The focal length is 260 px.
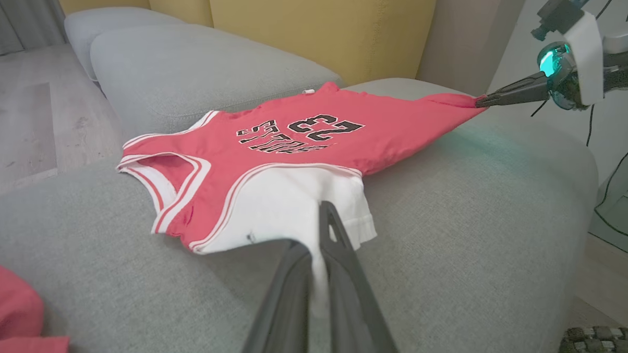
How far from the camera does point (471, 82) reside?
86.1 cm

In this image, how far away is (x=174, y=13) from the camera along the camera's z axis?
68.15 inches

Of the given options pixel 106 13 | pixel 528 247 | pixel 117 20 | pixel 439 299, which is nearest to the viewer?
pixel 439 299

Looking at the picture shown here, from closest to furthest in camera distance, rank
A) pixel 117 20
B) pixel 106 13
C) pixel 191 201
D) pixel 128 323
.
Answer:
1. pixel 128 323
2. pixel 191 201
3. pixel 117 20
4. pixel 106 13

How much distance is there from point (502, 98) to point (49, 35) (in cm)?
366.4

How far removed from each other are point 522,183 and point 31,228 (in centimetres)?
54.9

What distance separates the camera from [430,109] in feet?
1.200

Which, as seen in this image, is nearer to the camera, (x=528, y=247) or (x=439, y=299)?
(x=439, y=299)

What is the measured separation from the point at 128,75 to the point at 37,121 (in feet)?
3.086

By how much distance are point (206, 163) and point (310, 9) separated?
0.805 meters

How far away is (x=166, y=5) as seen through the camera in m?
1.806

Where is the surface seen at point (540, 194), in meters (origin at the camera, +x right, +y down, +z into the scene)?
(0.292, 0.023, 0.316)

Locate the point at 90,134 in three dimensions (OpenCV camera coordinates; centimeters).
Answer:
(-96.8, -18.4, 108.8)

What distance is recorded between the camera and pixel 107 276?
0.609 ft

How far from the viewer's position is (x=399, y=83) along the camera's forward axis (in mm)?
653

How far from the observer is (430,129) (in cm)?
32.1

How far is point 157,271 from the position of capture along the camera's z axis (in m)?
0.190

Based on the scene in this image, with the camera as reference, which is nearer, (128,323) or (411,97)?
(128,323)

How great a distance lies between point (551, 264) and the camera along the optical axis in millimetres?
237

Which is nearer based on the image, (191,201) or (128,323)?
(128,323)

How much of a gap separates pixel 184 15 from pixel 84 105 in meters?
0.815

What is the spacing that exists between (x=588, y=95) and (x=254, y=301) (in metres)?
0.400

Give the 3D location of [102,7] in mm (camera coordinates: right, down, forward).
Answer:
(-1643, -1322, 1954)
